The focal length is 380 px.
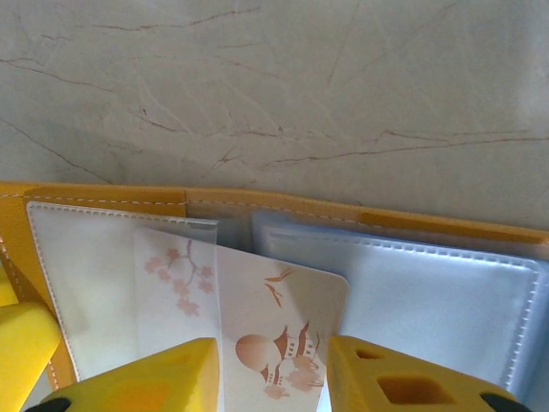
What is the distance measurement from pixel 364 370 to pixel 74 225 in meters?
0.079

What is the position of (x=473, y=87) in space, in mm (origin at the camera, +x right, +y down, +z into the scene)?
(37, -22, 72)

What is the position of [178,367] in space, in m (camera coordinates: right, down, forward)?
(-0.019, 0.032, 0.074)

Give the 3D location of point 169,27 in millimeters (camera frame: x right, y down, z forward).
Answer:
(-24, -41, 87)

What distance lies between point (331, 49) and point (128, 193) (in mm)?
58

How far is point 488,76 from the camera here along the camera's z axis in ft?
0.231

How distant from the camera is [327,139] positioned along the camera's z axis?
0.277ft

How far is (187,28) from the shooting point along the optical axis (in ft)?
0.280

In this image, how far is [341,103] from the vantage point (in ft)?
0.264

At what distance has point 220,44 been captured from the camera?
84 mm

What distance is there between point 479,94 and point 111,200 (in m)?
0.085

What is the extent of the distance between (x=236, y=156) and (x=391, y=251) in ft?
0.140

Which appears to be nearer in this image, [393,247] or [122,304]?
[393,247]

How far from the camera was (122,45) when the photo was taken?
92 mm

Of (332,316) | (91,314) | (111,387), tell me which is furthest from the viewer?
(91,314)

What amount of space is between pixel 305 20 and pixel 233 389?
9.7cm

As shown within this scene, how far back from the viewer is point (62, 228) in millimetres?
99

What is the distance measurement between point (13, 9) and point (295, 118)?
0.269 feet

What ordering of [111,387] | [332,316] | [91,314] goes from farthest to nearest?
[91,314] → [332,316] → [111,387]

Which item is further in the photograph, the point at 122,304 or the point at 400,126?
the point at 122,304

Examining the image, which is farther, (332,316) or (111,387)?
(332,316)

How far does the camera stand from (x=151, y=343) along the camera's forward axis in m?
0.108

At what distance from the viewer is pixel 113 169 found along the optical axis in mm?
107
